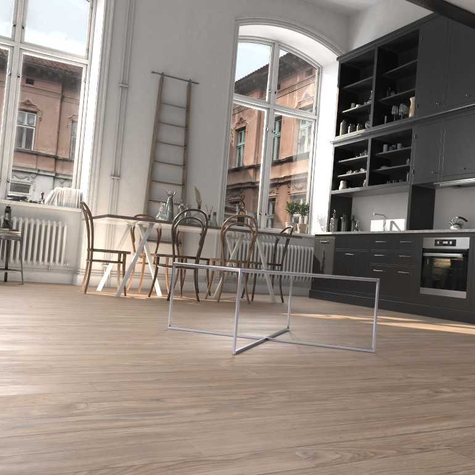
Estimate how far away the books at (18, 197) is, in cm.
660.1
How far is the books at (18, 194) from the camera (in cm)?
662.1
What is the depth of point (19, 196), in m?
6.582
